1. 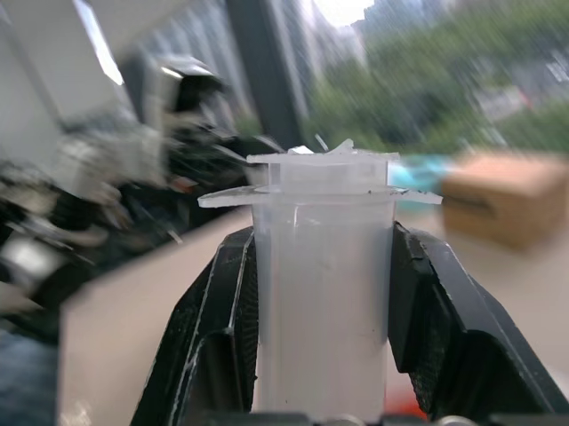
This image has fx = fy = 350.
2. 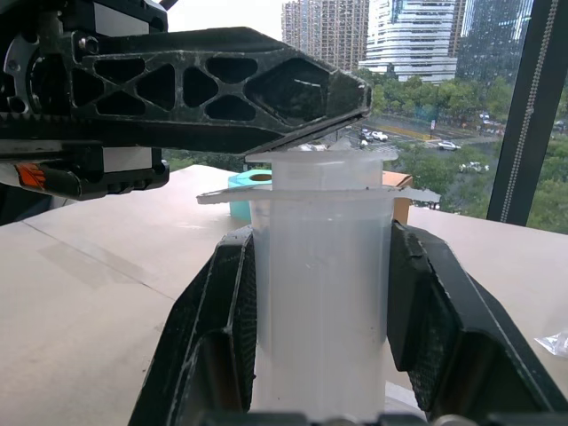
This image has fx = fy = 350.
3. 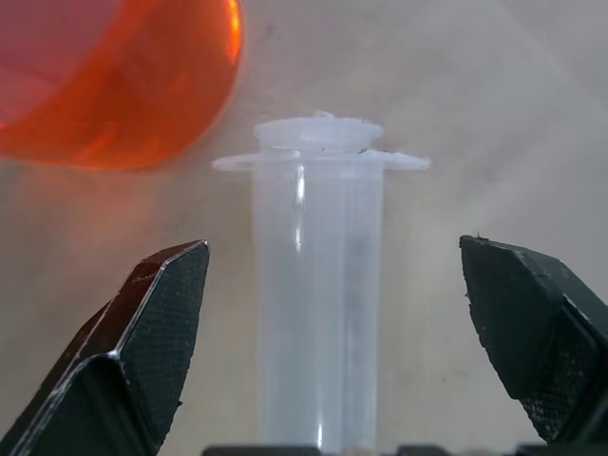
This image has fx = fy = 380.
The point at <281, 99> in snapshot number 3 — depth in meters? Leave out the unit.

0.127

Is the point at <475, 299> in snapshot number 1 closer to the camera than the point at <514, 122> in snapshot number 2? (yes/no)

Yes

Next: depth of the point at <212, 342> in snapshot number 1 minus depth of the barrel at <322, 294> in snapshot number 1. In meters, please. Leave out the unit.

-0.026

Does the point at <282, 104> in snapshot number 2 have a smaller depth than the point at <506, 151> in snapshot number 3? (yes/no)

Yes

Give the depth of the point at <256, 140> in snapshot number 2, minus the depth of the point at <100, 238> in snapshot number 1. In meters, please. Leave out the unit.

-0.327

